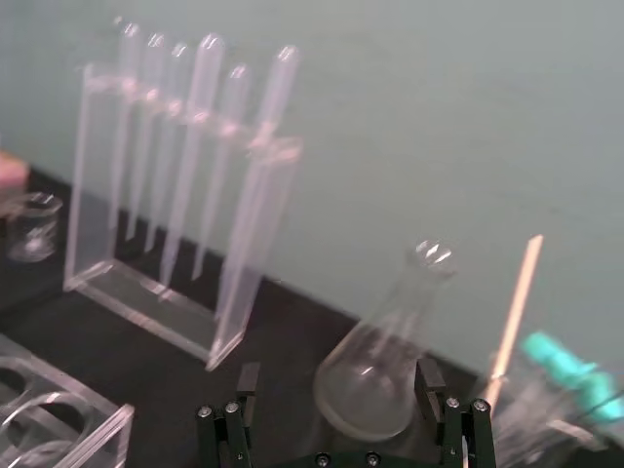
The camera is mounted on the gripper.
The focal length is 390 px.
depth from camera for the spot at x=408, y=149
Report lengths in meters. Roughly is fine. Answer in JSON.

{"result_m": 0.61}

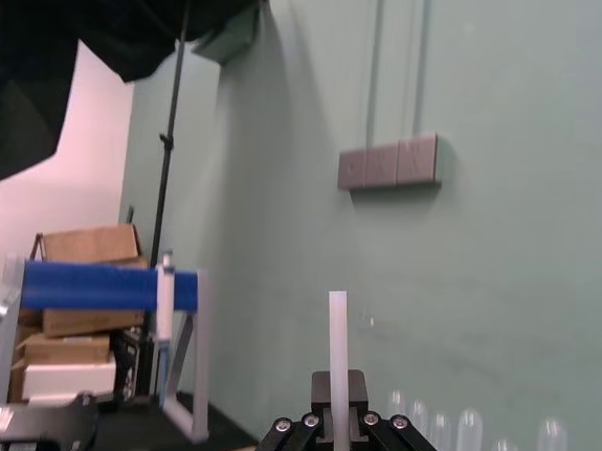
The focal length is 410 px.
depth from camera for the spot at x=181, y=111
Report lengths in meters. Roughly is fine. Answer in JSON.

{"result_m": 1.91}

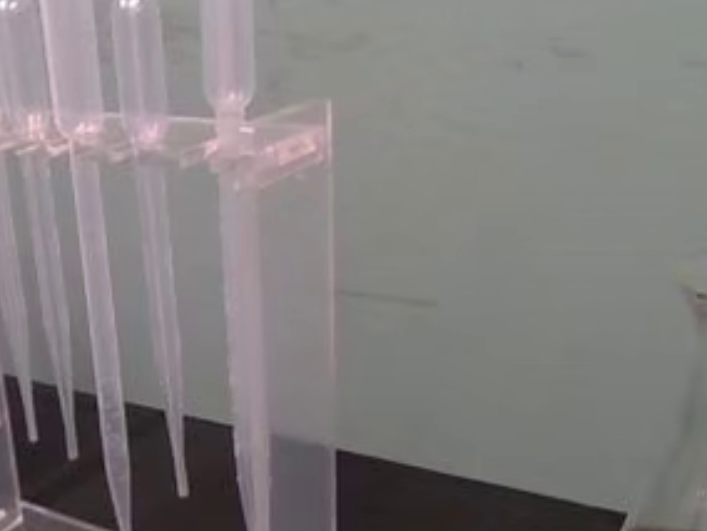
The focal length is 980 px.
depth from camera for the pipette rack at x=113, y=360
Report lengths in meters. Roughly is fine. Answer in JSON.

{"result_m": 0.31}

